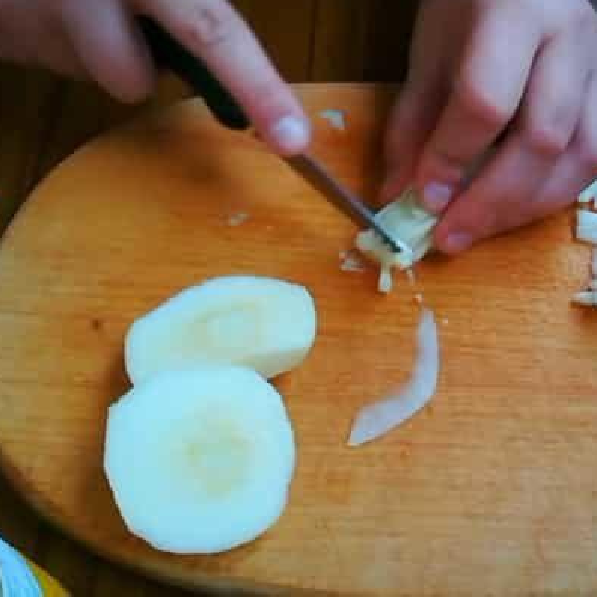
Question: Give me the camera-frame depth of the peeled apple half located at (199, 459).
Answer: Looks like 51.3 centimeters.

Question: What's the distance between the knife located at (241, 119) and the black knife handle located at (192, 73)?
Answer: That's roughly 2.4 centimeters.

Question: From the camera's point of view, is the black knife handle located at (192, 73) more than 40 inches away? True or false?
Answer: False

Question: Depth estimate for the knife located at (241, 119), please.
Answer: Close to 56.3 centimeters.

